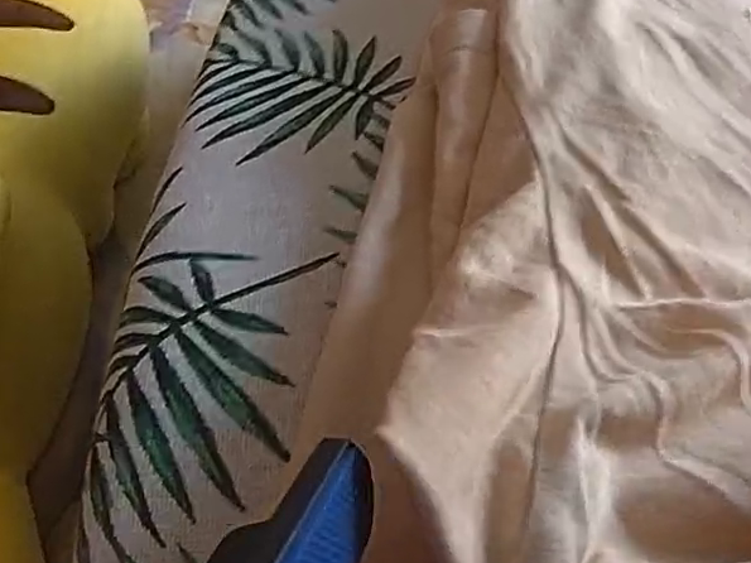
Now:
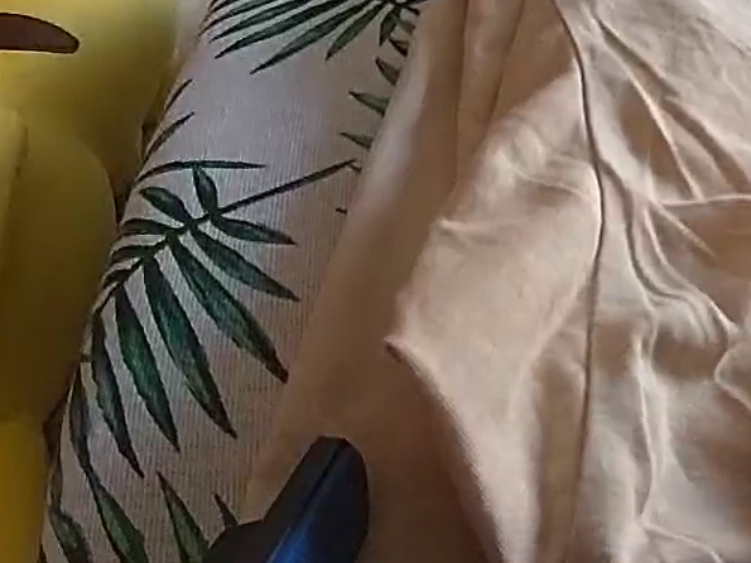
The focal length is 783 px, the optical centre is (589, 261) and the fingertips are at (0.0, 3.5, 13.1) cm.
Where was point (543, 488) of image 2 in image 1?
[492, 552]
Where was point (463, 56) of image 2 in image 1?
[435, 157]
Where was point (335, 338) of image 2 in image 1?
[329, 420]
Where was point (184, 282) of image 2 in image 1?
[190, 368]
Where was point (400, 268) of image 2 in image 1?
[387, 368]
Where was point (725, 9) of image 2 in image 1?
[673, 109]
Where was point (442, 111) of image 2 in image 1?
[417, 212]
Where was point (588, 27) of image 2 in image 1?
[549, 133]
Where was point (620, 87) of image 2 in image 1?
[577, 194]
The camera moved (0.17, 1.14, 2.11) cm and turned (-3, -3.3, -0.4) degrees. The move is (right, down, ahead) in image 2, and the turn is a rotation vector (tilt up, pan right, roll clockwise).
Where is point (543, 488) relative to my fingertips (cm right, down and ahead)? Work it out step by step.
Same point in image 1: (492, 552)
Lens distortion: too large to triangulate
Estimated depth ~ 10.4 cm
Right of the camera = (x - centre x) * depth / focal length = (543 - 589) * 10.4 / 783 = -0.6 cm
Down from the camera = (y - centre y) * depth / focal length = (488 - 261) * 10.4 / 783 = 3.0 cm
Offset = (right, down, depth) - fingertips = (-0.6, 3.0, 10.4) - (0.0, 3.5, 13.1) = (-0.6, -0.5, -2.7) cm
Would the fingertips close on that exact spot? maybe
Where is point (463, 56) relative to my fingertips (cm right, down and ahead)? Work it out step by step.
Same point in image 1: (435, 157)
Lens distortion: too large to triangulate
Estimated depth ~ 18.4 cm
Right of the camera ~ -3.0 cm
Down from the camera ~ -5.0 cm
Offset = (right, down, depth) - fingertips = (-3.0, -5.0, 18.4) - (0.0, 3.5, 13.1) = (-3.0, -8.5, 5.3) cm
Would the fingertips close on that exact spot? no
